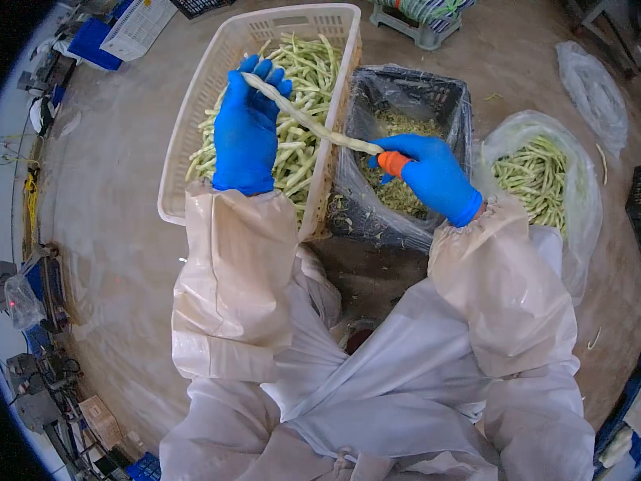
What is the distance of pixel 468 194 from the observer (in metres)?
0.221

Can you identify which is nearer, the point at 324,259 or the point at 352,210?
the point at 352,210

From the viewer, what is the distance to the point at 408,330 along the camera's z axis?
358 mm

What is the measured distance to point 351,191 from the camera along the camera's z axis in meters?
0.492

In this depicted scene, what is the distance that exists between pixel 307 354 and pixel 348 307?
1.208 feet

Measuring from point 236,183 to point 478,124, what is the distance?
0.774 m

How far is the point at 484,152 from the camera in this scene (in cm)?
55.1

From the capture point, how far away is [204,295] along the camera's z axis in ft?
0.780

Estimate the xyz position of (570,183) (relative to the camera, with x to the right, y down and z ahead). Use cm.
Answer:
(69.3, -16.8, 40.2)

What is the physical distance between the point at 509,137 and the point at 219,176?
2.426ft

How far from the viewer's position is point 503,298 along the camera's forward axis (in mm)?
212

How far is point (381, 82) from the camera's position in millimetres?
495

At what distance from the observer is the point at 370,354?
1.182 feet

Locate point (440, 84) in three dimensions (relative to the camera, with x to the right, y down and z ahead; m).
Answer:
(0.277, -0.379, 0.449)

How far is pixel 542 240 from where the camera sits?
0.247 meters

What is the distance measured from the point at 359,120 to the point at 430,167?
336 millimetres

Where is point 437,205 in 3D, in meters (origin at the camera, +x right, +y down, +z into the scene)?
(0.121, -0.037, 0.235)

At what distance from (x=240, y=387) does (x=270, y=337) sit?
0.235ft

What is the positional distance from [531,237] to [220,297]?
0.409 metres
